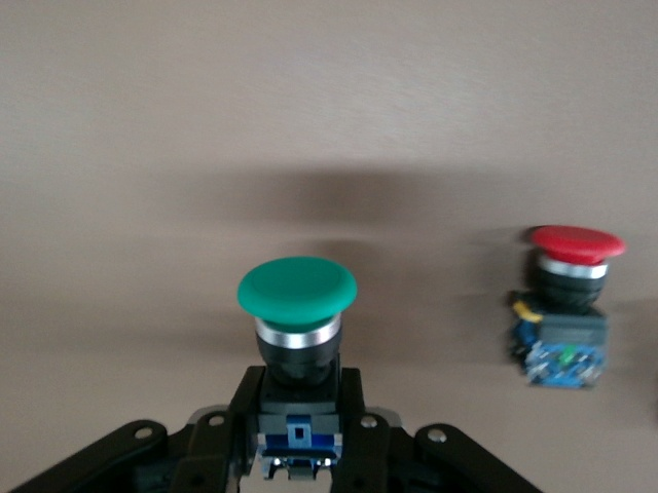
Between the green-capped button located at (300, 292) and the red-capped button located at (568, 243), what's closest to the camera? green-capped button
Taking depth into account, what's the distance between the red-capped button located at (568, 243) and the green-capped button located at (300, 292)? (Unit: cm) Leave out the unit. 13.6
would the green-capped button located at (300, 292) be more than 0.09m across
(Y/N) N
